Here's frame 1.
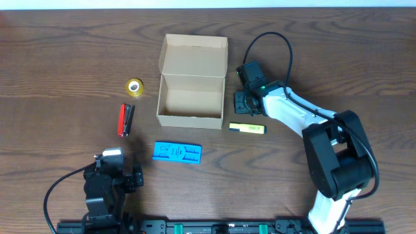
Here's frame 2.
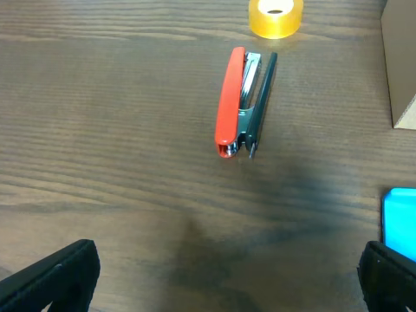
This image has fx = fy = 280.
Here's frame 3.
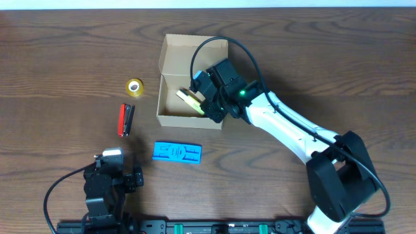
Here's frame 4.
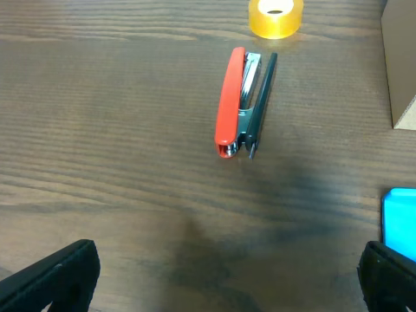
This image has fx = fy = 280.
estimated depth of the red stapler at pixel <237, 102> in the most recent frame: 20.6 cm
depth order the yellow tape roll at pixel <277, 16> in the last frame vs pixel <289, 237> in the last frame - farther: The yellow tape roll at pixel <277, 16> in the last frame
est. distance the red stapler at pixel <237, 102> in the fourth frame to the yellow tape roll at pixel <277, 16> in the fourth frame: 10.9 cm
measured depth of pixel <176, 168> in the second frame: 21.5 cm
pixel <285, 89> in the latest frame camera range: 23.6 cm
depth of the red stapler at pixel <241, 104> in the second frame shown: 21.2 cm
